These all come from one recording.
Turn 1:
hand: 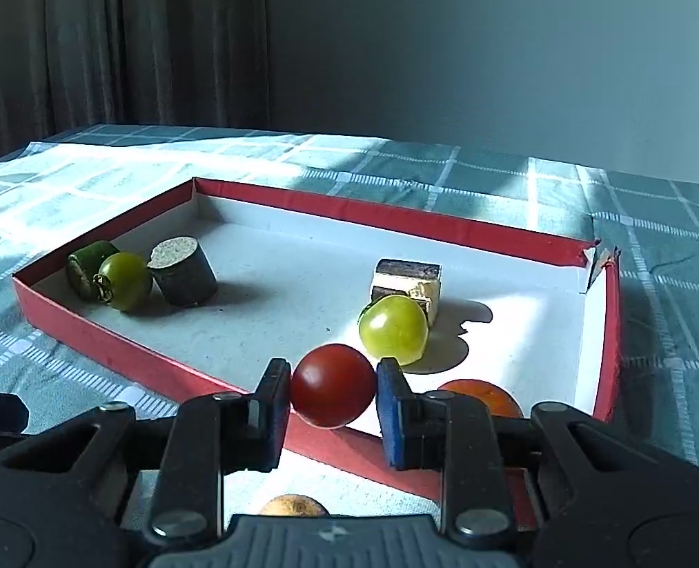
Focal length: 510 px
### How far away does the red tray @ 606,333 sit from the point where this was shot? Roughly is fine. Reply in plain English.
Depth: 24 centimetres.

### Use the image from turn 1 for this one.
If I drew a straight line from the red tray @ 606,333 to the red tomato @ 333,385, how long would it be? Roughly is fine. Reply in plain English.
Roughly 17 centimetres.

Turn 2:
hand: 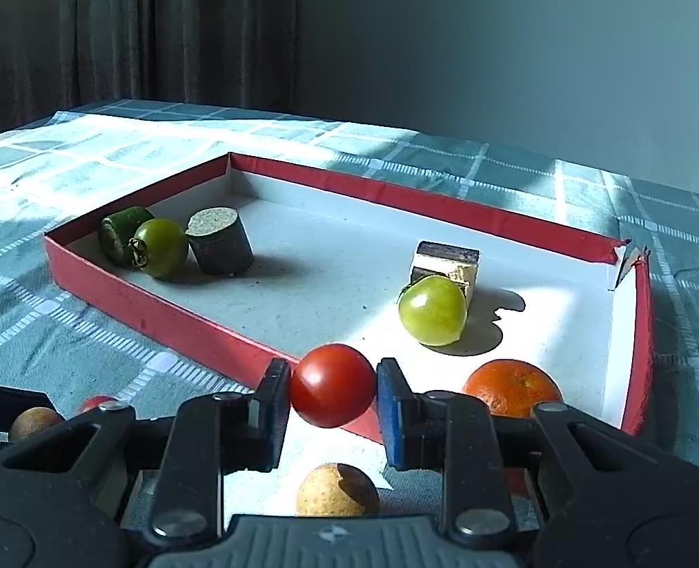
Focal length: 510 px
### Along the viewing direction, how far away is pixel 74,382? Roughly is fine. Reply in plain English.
Roughly 22 centimetres from the viewpoint.

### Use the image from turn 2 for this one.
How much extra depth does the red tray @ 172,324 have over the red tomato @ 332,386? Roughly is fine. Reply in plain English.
Just about 9 centimetres.

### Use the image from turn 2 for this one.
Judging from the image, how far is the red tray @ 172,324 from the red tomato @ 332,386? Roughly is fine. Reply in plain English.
approx 12 centimetres

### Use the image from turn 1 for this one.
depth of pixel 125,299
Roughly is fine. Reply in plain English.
I'd say 28 centimetres.

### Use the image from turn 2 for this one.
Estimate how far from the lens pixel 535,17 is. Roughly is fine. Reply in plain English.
93 centimetres or so.

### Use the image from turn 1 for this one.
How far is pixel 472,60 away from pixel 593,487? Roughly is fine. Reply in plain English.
Looks like 111 centimetres.

